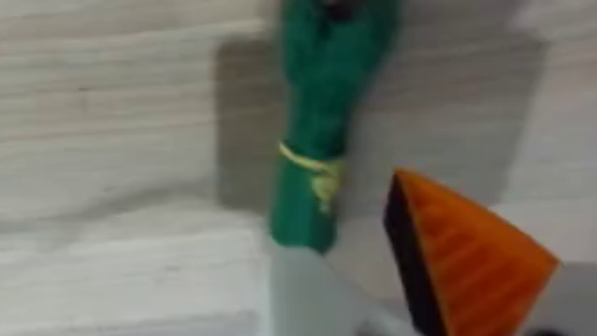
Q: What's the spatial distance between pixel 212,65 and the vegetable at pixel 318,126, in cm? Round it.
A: About 4 centimetres
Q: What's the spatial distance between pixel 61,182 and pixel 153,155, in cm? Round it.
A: About 3 centimetres
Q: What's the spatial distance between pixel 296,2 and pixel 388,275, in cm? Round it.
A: About 11 centimetres
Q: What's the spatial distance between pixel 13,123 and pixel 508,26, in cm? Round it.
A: About 16 centimetres
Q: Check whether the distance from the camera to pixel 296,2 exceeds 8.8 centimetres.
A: Yes
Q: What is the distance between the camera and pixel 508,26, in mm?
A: About 213 millimetres
